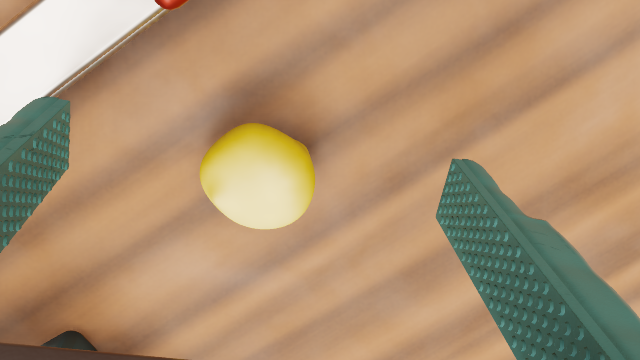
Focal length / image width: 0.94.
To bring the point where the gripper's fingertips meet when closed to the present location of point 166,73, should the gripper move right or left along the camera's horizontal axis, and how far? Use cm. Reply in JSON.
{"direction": "left", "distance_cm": 4.0}

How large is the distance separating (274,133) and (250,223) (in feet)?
0.112

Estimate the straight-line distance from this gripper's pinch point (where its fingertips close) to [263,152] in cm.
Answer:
0.4

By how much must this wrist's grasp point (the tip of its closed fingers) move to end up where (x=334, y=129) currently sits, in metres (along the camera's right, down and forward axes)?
(0.025, -0.014, 0.036)

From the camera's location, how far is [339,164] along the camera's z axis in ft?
0.821

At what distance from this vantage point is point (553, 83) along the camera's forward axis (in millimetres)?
244

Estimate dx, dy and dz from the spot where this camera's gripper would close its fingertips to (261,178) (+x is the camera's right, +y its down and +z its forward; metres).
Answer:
(-0.001, 0.006, -0.002)

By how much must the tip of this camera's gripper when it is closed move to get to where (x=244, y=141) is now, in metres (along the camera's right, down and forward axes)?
(-0.007, -0.007, 0.003)

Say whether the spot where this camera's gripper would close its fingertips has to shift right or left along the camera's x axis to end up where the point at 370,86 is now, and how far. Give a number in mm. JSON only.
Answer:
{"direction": "right", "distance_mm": 39}

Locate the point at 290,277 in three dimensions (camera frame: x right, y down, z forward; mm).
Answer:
(-13, 44, 270)

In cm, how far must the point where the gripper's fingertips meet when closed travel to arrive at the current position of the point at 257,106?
3.8

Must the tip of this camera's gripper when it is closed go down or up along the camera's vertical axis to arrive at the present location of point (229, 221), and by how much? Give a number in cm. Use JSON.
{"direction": "down", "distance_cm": 2.4}

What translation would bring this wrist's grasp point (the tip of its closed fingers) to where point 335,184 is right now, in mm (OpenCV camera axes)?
(25, 8, 46)

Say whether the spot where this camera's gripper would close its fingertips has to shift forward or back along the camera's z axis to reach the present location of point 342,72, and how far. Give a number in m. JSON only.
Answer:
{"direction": "forward", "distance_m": 0.027}

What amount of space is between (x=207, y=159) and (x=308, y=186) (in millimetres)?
39

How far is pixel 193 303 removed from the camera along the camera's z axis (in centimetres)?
27.1

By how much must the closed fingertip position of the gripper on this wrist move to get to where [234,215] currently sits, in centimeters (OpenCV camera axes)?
(-1.2, 1.9, 1.1)

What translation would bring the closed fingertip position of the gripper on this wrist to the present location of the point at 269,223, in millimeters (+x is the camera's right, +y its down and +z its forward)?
(1, 22, 11)

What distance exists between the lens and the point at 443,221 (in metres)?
0.212

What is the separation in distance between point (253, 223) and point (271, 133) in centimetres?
3.4
